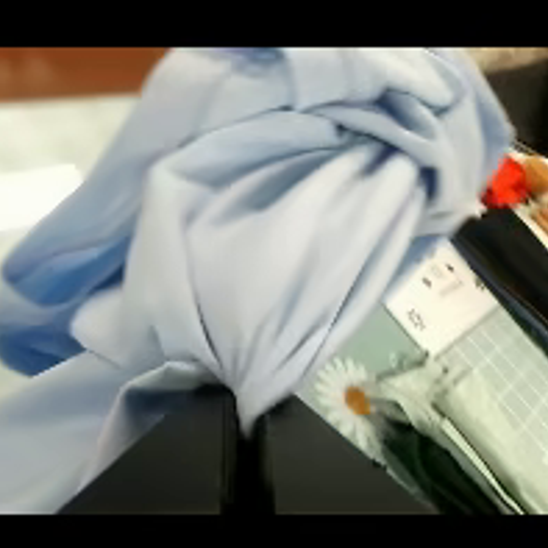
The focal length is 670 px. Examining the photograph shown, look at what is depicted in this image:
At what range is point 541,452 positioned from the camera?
2.984 ft

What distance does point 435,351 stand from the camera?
3.086ft

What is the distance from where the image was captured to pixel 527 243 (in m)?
1.144

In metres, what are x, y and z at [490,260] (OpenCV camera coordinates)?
(0.363, -0.023, 1.130)

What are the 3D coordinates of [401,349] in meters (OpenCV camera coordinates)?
(0.173, 0.102, 0.910)

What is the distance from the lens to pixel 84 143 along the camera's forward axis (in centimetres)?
76.3

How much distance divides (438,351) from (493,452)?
0.204 m

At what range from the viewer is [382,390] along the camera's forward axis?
808 millimetres

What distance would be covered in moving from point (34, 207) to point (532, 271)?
0.809 meters

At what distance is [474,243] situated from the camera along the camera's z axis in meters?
1.138

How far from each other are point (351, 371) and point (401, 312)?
177 mm

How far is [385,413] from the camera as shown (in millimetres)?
790

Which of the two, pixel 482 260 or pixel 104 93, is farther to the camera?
pixel 482 260

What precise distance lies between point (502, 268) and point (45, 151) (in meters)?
0.756

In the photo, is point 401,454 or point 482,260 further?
point 482,260

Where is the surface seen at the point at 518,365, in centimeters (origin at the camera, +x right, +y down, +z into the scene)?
(37.2, 14.0, 102.4)

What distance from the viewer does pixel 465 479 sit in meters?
0.746

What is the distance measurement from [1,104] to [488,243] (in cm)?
78.5

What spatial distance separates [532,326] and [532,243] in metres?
0.148

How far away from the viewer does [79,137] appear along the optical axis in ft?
2.501

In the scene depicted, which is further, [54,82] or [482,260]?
[482,260]
